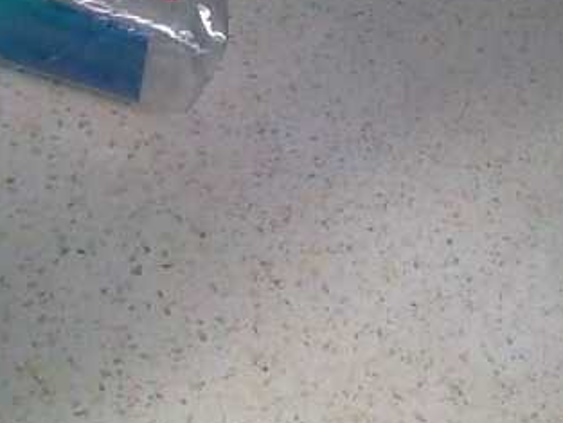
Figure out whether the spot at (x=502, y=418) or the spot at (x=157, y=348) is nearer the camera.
The spot at (x=157, y=348)
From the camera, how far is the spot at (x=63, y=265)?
0.255 m
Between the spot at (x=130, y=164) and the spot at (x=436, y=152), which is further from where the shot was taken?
The spot at (x=436, y=152)
